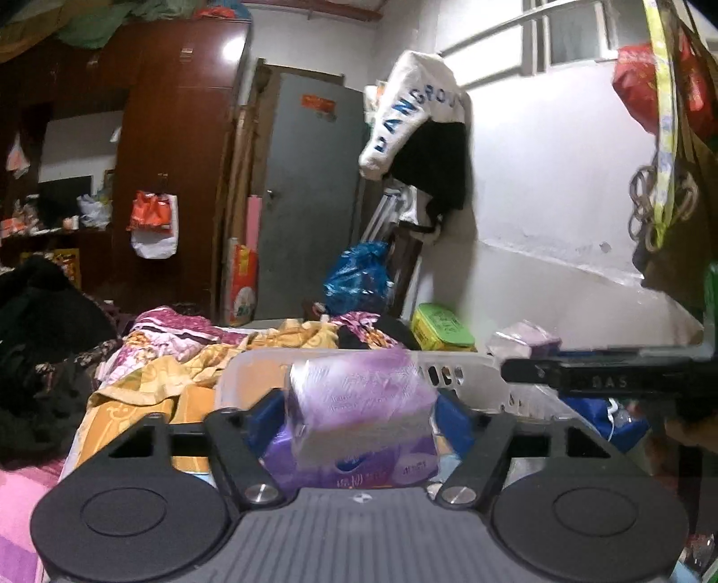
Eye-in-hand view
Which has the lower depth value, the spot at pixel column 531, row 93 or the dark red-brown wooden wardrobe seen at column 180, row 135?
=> the spot at pixel column 531, row 93
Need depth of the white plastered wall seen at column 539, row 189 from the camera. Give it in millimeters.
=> 914 mm
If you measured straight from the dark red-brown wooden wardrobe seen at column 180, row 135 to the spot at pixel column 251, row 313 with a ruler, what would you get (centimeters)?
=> 146.0 cm
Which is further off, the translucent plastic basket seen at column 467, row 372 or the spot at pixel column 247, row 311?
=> the spot at pixel column 247, row 311
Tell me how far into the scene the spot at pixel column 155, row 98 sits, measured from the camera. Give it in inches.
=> 61.3 in
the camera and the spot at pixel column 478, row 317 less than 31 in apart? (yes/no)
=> no
